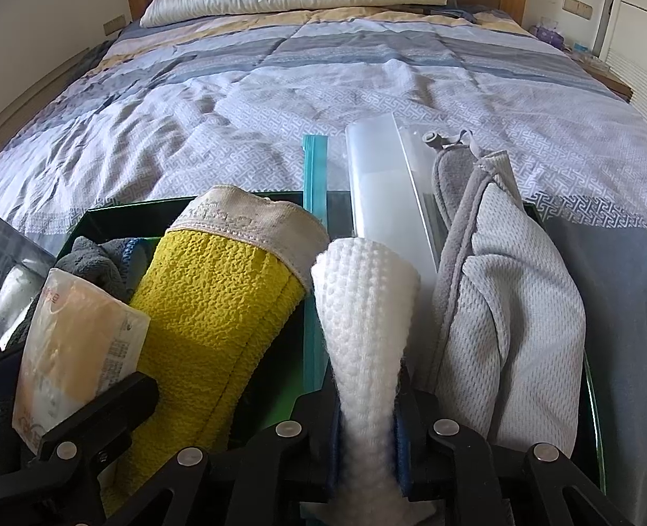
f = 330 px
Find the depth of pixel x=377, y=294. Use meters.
Roughly 0.117 m
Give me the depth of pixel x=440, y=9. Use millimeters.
Roughly 766 mm
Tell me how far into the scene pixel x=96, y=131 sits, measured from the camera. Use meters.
Roughly 0.392 m
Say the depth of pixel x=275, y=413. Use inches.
Roughly 5.3 in
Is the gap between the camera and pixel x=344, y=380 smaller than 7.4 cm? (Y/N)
N
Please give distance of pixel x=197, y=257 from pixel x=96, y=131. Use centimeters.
Roughly 43.8 cm
